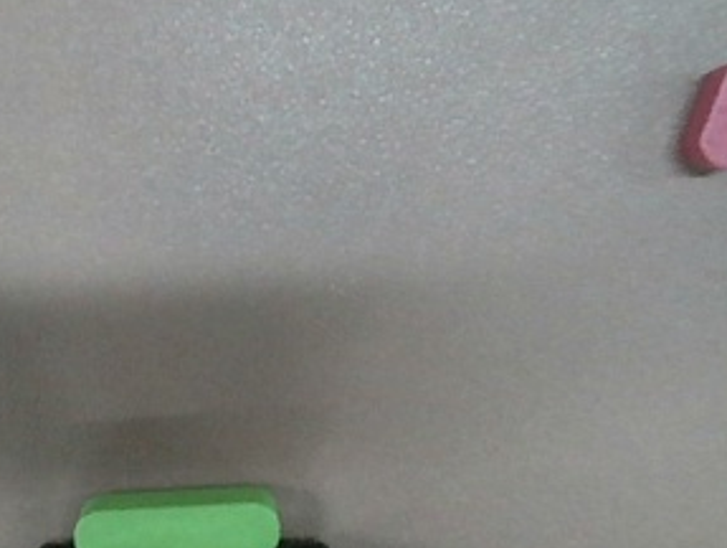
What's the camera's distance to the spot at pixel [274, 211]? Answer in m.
0.15m
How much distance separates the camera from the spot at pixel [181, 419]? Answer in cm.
15cm
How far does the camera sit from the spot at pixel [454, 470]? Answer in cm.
16cm
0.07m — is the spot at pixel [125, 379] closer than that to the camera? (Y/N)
N
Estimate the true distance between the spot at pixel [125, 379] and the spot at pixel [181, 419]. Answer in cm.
1cm
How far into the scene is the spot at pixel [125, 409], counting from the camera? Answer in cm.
15cm
